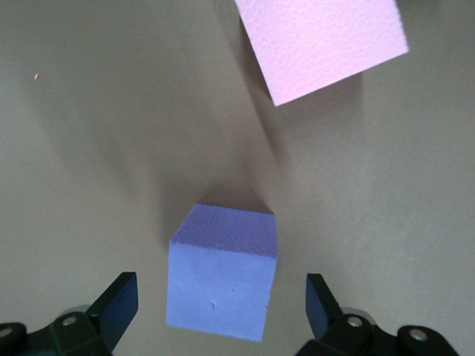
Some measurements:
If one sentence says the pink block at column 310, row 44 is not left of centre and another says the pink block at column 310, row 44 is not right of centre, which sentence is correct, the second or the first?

The first

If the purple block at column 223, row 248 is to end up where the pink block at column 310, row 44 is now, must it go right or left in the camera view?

Right

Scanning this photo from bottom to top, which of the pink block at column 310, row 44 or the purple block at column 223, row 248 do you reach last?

The pink block

